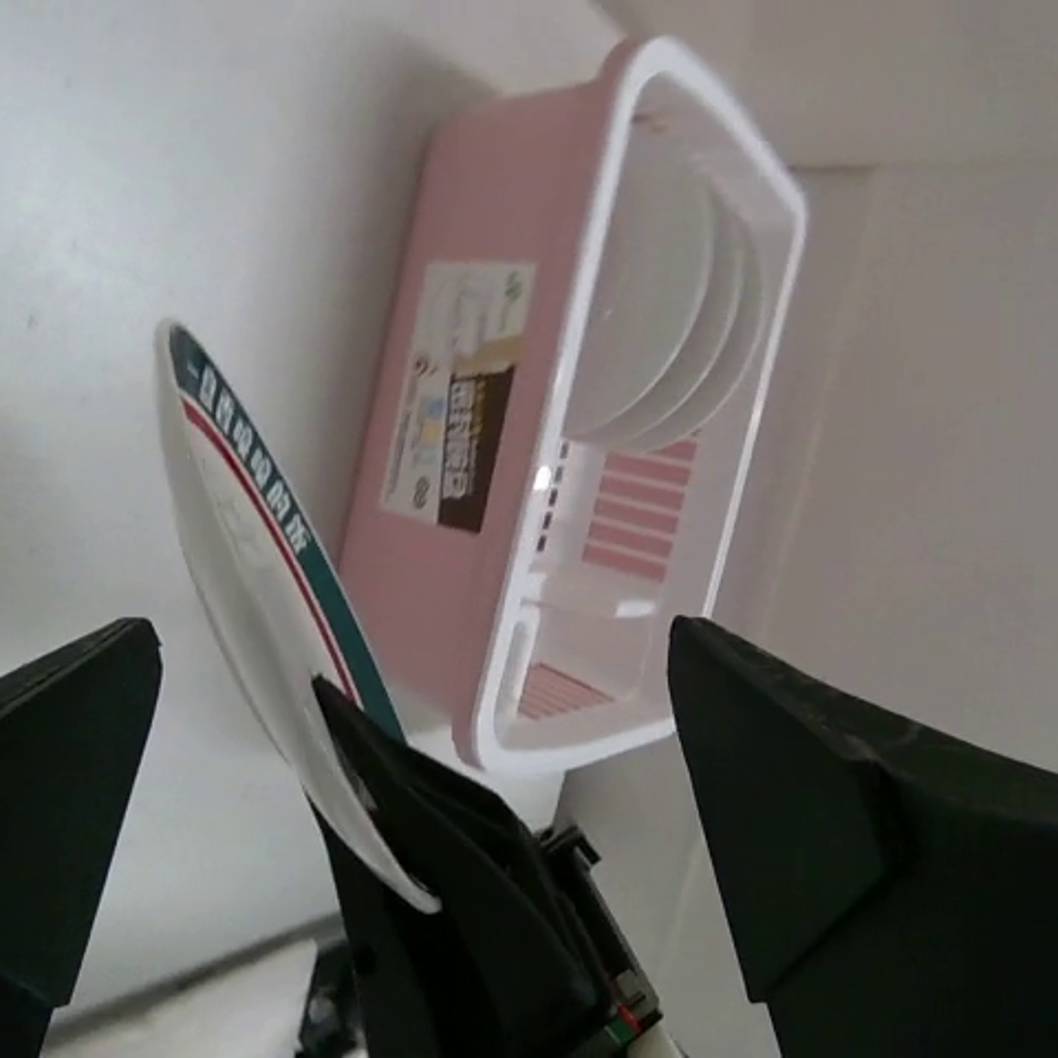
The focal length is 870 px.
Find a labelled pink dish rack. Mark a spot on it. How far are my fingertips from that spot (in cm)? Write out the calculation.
Where the fingertips would meet: at (406, 635), depth: about 14.9 cm
Labelled pink dish rack: at (525, 560), depth: about 45.1 cm
Forward = object depth - fingertip depth = 45.1 - 14.9 = 30.2 cm
Right of the fingertips: about 5.0 cm
Down from the fingertips: about -0.6 cm
Straight-line distance = sqrt(forward^2 + right^2 + down^2) = sqrt(30.2^2 + 5.0^2 + (-0.6)^2) = 30.6 cm
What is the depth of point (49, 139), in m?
0.357
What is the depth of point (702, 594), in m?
0.683
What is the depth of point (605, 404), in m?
0.473
